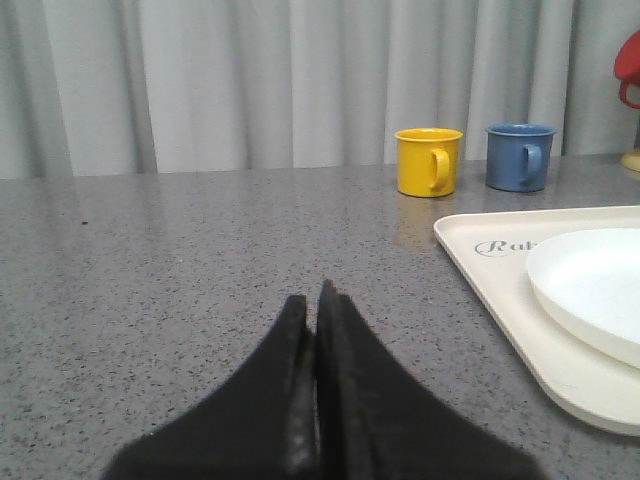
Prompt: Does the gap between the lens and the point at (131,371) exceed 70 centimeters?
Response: No.

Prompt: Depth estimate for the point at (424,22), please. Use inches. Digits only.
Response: 26.3

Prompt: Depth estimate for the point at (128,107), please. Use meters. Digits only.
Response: 0.690

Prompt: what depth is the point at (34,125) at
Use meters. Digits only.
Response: 0.706

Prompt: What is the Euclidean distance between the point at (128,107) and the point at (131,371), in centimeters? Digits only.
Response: 50.8

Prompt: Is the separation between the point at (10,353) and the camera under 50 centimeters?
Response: Yes.

